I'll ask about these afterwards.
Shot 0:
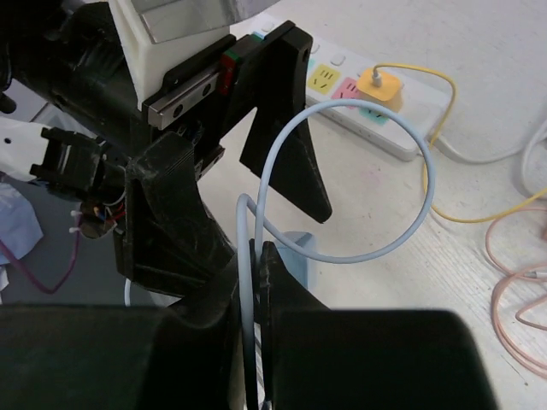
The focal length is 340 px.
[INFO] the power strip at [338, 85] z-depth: 0.407 meters
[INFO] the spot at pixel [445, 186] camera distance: 0.364 meters
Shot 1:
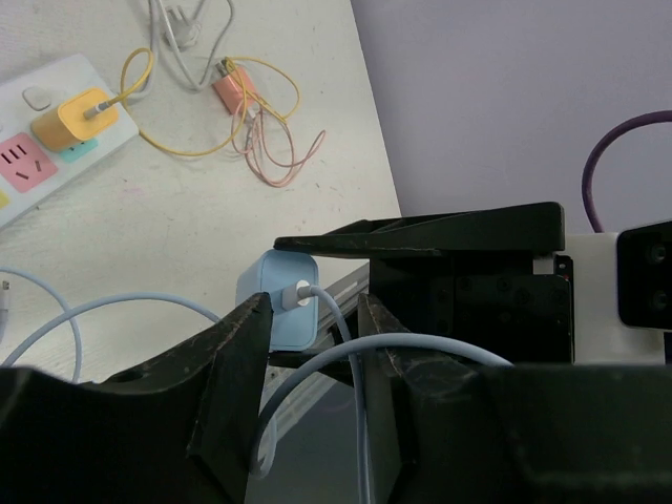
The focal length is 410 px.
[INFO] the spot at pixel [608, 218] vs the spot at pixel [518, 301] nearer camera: the spot at pixel [518, 301]
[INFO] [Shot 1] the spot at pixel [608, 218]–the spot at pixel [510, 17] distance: 0.391 meters
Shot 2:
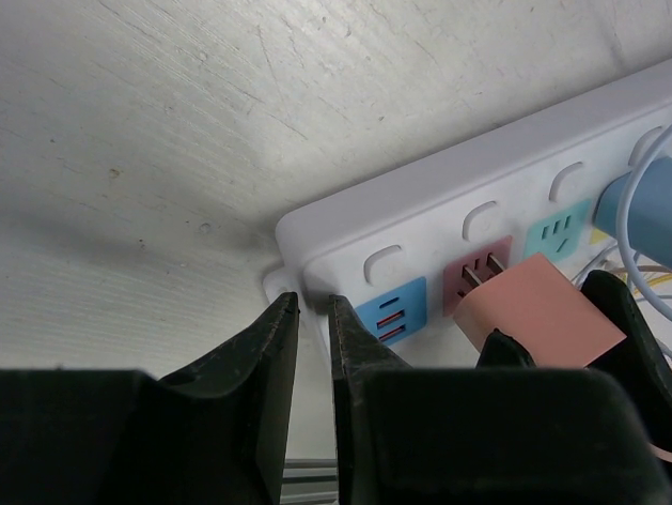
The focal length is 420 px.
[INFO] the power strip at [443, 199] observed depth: 0.145 meters
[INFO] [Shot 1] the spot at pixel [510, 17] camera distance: 0.716 meters
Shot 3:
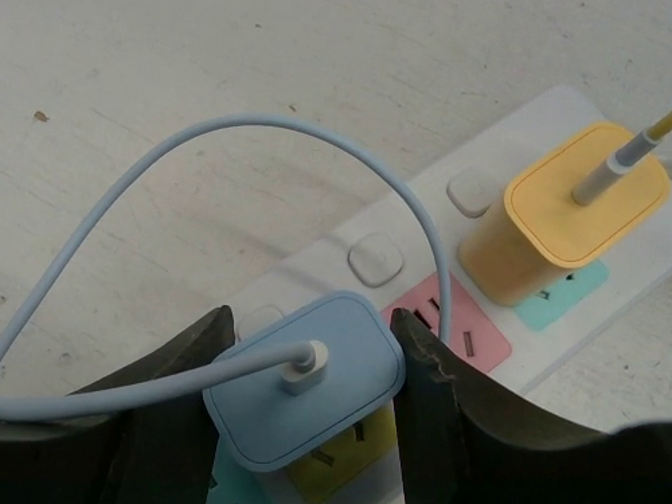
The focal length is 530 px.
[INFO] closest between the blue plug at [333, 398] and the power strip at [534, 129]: the blue plug
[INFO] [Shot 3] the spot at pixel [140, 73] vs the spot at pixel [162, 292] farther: the spot at pixel [140, 73]
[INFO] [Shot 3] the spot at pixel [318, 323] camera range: 0.119 meters
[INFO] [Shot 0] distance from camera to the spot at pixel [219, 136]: 0.185 meters
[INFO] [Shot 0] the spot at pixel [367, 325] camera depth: 0.033 meters
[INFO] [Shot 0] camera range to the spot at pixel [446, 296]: 0.339 meters
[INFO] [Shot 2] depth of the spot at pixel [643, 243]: 0.175 meters
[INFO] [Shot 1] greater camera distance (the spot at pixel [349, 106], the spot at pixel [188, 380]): the spot at pixel [349, 106]
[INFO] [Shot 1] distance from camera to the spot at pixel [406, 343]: 0.095 meters
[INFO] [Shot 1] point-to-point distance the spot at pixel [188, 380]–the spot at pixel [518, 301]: 0.161 meters
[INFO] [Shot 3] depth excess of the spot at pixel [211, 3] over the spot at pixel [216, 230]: 0.033 meters
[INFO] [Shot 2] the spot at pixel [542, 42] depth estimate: 0.160 meters
